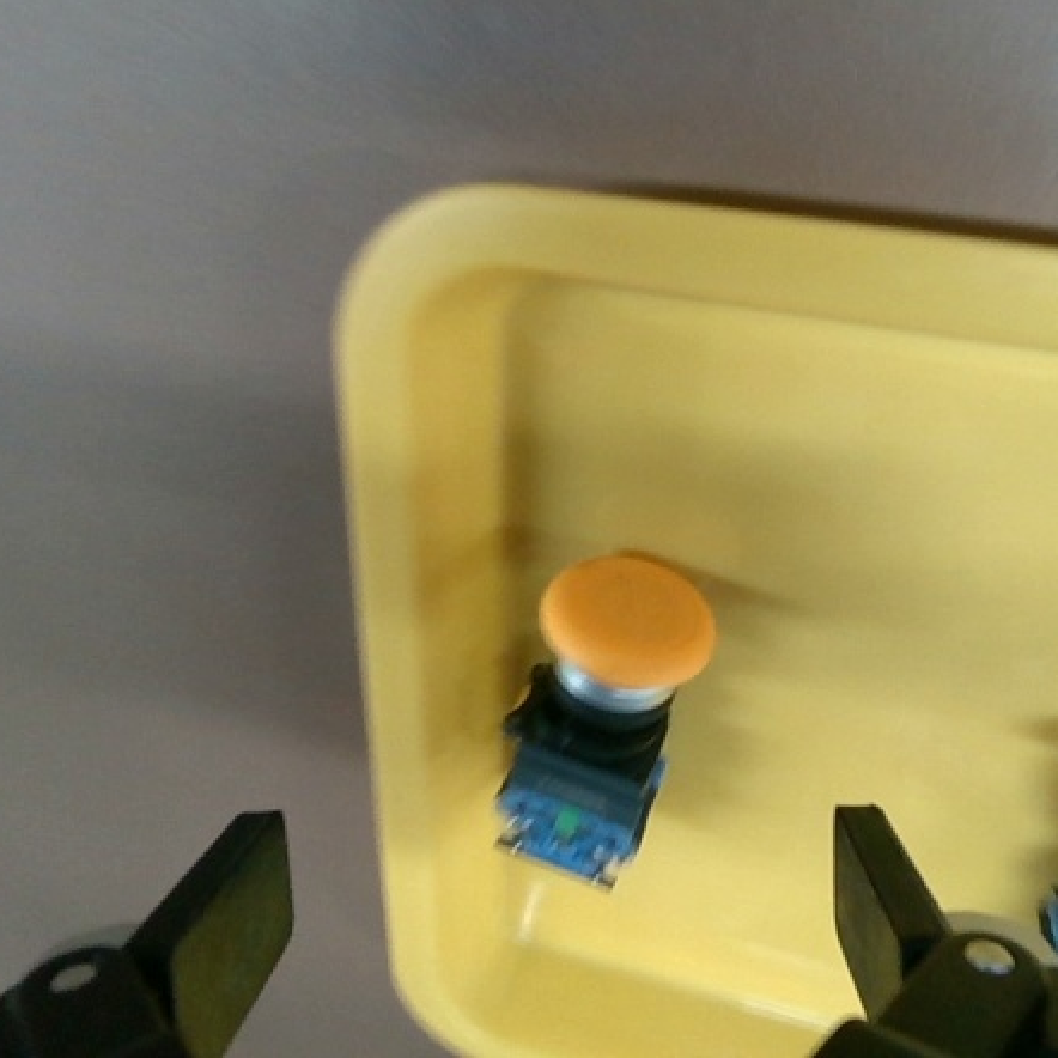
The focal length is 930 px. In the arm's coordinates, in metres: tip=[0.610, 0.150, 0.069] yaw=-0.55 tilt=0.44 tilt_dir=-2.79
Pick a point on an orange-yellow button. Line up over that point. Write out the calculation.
Orange-yellow button: pixel (621, 616)
Spot straight below the gripper: (630, 671)
Error right in the image ≈ -0.005 m
Error up in the image ≈ 0.006 m
Image right, in the arm's axes = (cos(yaw), sin(yaw)) = (cos(-0.55), sin(-0.55)) = (0.853, -0.523)
Image up, in the arm's axes = (-sin(yaw), cos(yaw)) = (0.523, 0.853)
Move = error right × image right + error up × image up = -0.005 × (0.853, -0.523) + 0.006 × (0.523, 0.853) = (-0.001, 0.008) m
Target = tip + move = (0.610, 0.150) + (-0.001, 0.008) = (0.609, 0.158) m
Distance to move = √((-0.001)² + 0.008²) = 0.008 m
Lined up before the move (within 0.02 m)? 0.008 < 0.02, so yes
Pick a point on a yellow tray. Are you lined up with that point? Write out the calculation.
Yellow tray: pixel (996, 501)
Spot straight below the gripper: (630, 671)
Error right in the image ≈ 0.072 m
Error up in the image ≈ 0.037 m
Image right, in the arm's axes = (cos(yaw), sin(yaw)) = (cos(-0.55), sin(-0.55)) = (0.853, -0.523)
Image up, in the arm's axes = (-sin(yaw), cos(yaw)) = (0.523, 0.853)
Move = error right × image right + error up × image up = 0.072 × (0.853, -0.523) + 0.037 × (0.523, 0.853) = (0.081, -0.006) m
Target = tip + move = (0.610, 0.150) + (0.081, -0.006) = (0.691, 0.144) m
Distance to move = √(0.081² + (-0.006)²) = 0.081 m
Lined up (within 0.02 m)? 0.081 ≥ 0.02, so no
